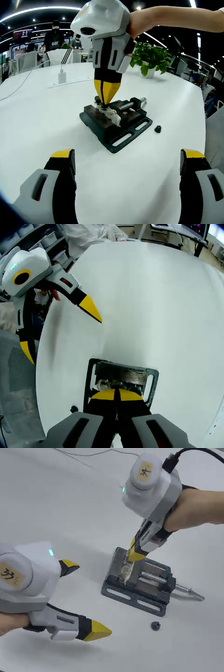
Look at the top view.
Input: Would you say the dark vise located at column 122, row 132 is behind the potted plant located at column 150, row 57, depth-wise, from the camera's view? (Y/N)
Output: N.
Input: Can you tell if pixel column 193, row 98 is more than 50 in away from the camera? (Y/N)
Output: N.
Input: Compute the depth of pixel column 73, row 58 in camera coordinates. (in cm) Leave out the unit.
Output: 97.9
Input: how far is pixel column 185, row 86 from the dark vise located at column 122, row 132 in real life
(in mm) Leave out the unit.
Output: 1067
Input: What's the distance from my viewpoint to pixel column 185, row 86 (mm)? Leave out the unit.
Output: 844
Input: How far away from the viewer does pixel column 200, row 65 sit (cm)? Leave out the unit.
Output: 323.7
